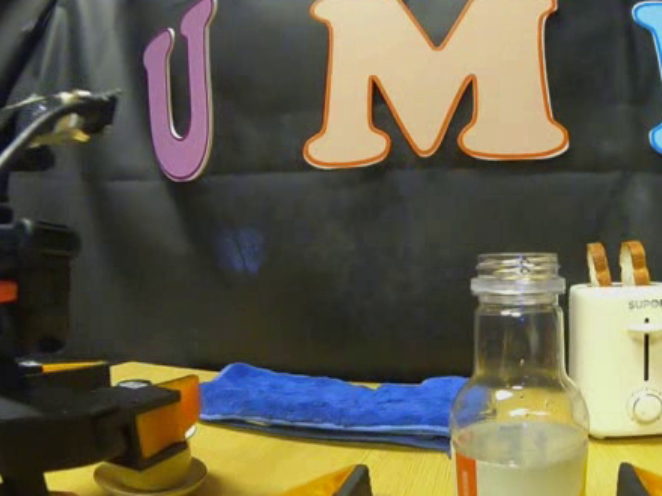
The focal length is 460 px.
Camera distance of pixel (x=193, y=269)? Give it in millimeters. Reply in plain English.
The depth at pixel (x=193, y=269) is 739 mm.
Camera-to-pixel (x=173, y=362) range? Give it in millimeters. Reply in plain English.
Pixel (x=173, y=362) appears at a camera distance of 774 mm.
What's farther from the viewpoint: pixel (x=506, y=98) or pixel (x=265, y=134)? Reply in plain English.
As for pixel (x=506, y=98) and pixel (x=265, y=134), the farther away is pixel (x=265, y=134).
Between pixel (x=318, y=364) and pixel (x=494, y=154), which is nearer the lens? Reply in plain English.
Checking pixel (x=494, y=154) against pixel (x=318, y=364), the one with less depth is pixel (x=494, y=154).
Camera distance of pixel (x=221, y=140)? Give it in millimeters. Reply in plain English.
Along the camera's viewing axis, pixel (x=221, y=140) is 702 mm out.
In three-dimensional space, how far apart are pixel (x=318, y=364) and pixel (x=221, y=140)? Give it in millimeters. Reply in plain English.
distance from pixel (x=318, y=364) to pixel (x=221, y=140) is roughly 427 mm
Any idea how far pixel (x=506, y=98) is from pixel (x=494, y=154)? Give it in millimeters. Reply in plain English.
Measured point to point, pixel (x=506, y=98) and pixel (x=494, y=154) are 94 mm apart.
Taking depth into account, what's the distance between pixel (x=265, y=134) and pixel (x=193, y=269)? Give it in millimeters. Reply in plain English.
Measured in 3D, the distance from pixel (x=265, y=134) to pixel (x=193, y=269) is 269 mm.
